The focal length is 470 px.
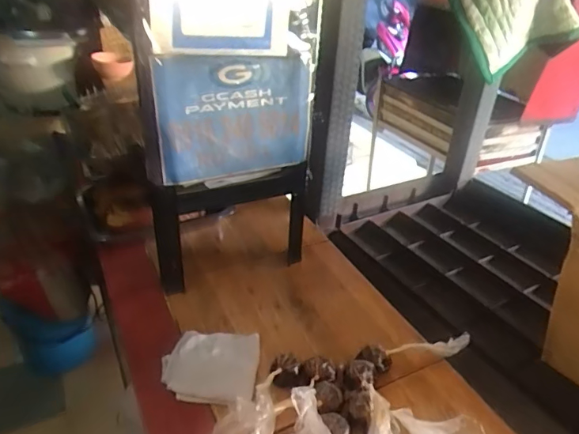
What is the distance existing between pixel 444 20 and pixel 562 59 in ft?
1.566

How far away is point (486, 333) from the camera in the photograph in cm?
97.2

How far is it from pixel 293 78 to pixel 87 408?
146.5cm

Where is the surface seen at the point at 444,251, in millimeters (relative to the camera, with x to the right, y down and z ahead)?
(399, 89, 1196)

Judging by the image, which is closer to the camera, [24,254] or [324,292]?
[324,292]

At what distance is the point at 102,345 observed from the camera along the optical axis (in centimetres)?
173.7

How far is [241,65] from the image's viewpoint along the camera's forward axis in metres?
0.758

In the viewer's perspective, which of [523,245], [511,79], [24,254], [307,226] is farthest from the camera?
[511,79]

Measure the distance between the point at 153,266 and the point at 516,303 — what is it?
801 millimetres

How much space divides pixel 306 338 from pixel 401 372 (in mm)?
176

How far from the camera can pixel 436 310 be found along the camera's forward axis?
1.039 metres

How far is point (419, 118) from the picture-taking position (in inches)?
70.60

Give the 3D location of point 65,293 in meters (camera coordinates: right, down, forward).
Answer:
(-0.791, 0.271, 1.689)

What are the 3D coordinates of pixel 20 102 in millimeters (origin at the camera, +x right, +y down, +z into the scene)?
(-810, -347, 1444)

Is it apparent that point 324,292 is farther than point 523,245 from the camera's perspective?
No

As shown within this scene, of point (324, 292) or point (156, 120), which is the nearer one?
point (156, 120)

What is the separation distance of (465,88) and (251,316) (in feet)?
3.226

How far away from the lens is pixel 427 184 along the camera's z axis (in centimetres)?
142.5

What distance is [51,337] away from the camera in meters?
1.687

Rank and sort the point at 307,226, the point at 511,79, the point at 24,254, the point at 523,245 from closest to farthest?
1. the point at 307,226
2. the point at 523,245
3. the point at 24,254
4. the point at 511,79

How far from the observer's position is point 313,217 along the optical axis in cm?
115.7

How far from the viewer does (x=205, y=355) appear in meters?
0.798

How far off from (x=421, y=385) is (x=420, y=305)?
30.4 centimetres
